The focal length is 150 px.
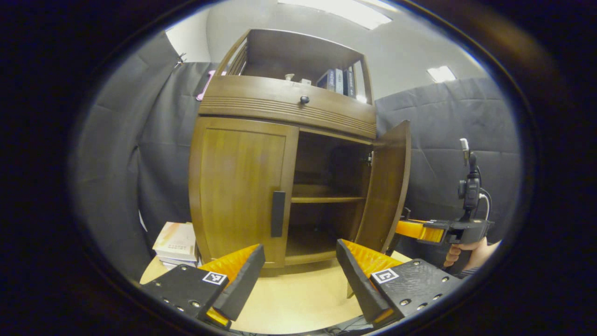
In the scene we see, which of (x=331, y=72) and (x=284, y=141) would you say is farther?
(x=331, y=72)

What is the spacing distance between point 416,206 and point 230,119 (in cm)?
135.4

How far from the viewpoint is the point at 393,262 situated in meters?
0.08

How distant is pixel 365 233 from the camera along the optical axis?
42.3cm

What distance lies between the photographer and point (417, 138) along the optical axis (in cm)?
88.6

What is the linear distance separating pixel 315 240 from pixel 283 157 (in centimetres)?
54.0

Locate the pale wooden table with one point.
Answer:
(298, 299)

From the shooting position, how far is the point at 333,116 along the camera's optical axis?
1.432ft

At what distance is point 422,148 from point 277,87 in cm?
113.7

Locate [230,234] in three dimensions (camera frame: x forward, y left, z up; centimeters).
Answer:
(37.7, 20.3, -21.7)

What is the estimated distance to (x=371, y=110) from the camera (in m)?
0.48

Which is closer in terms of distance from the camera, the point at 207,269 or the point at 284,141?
the point at 207,269

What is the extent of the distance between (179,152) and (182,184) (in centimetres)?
22.6

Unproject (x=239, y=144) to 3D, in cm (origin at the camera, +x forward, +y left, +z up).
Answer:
(36.6, 15.3, 7.9)

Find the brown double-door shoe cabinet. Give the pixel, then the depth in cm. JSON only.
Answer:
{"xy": [289, 112], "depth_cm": 39.6}

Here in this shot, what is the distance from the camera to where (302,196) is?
484 mm

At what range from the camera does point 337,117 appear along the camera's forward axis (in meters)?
0.44

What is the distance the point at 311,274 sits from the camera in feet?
1.68
